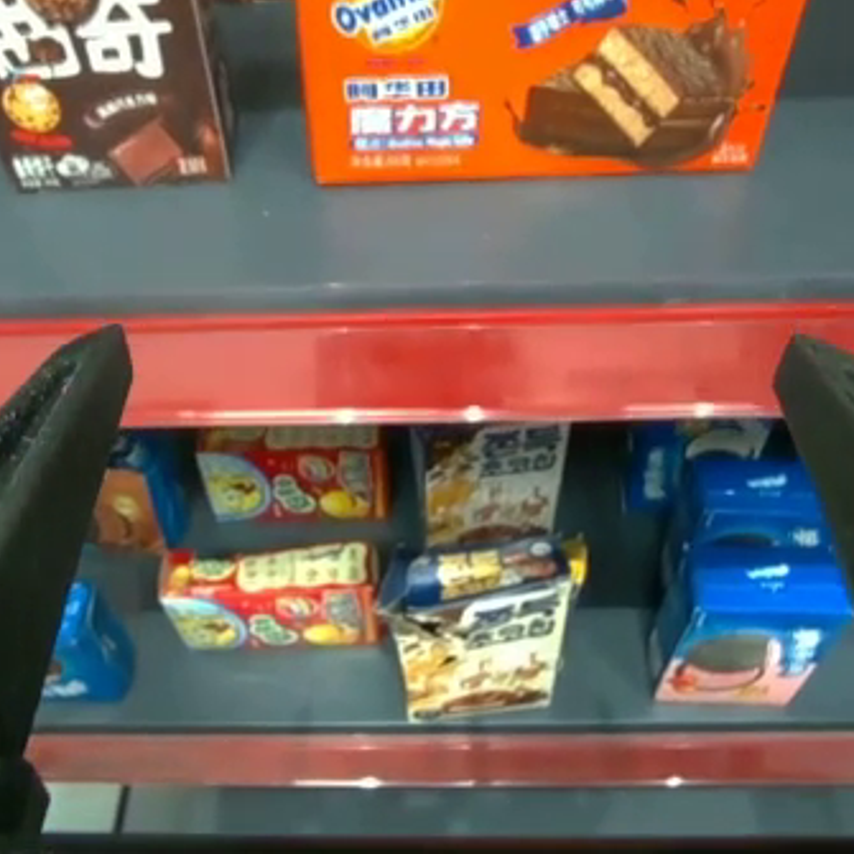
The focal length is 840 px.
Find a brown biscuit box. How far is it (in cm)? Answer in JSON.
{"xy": [72, 11], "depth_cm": 28.3}
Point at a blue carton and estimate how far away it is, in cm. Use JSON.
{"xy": [90, 671], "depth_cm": 58.7}
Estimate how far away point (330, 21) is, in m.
0.281
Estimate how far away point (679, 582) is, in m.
0.559
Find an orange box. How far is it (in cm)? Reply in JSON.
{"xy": [521, 54], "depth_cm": 29.2}
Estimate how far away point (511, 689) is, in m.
0.580
